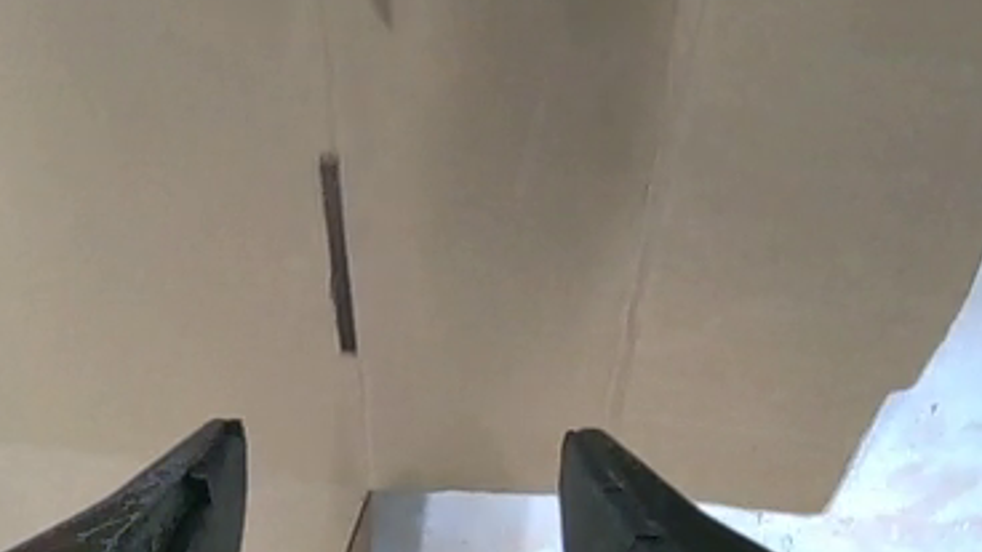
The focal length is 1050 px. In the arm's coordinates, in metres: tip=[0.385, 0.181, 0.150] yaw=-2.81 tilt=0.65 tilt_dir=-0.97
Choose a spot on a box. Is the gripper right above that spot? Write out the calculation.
Box: pixel (46, 105)
Going straight down, the gripper lands at: (482, 286)
Gap right in the image: about -0.105 m
Gap up in the image: about 0.040 m
Image right, in the arm's axes = (cos(yaw), sin(yaw)) = (cos(-2.81), sin(-2.81)) = (-0.946, -0.326)
Image up, in the arm's axes = (-sin(yaw), cos(yaw)) = (0.326, -0.946)
Move = gap right * image right + gap up * image up = -0.105 * (-0.946, -0.326) + 0.040 * (0.326, -0.946) = (0.112, -0.004) m
Goal = tip + move = (0.385, 0.181) + (0.112, -0.004) = (0.497, 0.177) m
Length of the move = sqrt(0.112^2 + (-0.004)^2) = 0.112 m
Lined up (within 0.02 m)? 0.112 >= 0.02, so no
